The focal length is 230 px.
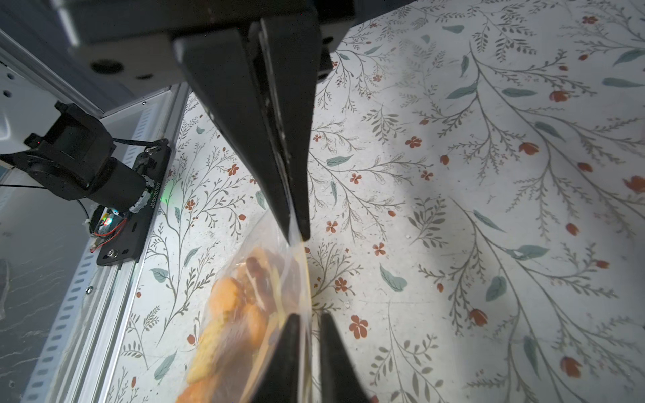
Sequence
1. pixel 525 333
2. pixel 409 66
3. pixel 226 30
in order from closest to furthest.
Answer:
pixel 226 30
pixel 525 333
pixel 409 66

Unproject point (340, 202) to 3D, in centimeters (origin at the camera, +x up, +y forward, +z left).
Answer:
(-0.4, 25.7, -3.2)

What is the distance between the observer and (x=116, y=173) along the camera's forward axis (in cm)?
31.2

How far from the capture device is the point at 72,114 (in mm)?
262

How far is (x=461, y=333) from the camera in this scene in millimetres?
173

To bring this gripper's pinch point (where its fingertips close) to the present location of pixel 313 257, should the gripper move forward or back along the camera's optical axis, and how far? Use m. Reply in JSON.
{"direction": "forward", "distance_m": 0.142}

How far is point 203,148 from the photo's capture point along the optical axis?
382 mm

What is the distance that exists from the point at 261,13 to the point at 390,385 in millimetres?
225

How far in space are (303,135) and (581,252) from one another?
0.238m

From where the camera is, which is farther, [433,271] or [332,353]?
[433,271]

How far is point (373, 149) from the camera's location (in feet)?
0.913

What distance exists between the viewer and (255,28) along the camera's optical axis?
0.072 metres

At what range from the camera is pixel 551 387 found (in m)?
0.148

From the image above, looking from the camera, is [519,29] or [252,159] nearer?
[252,159]

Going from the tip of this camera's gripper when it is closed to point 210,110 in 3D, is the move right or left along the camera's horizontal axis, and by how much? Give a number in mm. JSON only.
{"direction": "left", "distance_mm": 33}

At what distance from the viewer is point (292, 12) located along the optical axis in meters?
0.072

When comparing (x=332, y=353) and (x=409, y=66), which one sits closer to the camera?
(x=332, y=353)

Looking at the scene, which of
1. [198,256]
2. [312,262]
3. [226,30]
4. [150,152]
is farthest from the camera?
[150,152]

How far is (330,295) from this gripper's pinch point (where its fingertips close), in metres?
0.125

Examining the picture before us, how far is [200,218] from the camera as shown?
0.310m

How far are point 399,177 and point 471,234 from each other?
0.084 meters

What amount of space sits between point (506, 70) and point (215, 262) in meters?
0.412

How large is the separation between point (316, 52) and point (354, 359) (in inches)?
8.06

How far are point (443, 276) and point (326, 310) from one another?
10.7 centimetres

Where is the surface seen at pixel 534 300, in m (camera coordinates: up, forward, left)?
(-0.072, 0.170, -0.167)

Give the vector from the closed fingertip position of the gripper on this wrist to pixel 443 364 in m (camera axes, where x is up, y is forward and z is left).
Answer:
(-0.065, 0.073, -0.097)

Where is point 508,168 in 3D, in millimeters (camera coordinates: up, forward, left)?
(28, 220, -191)
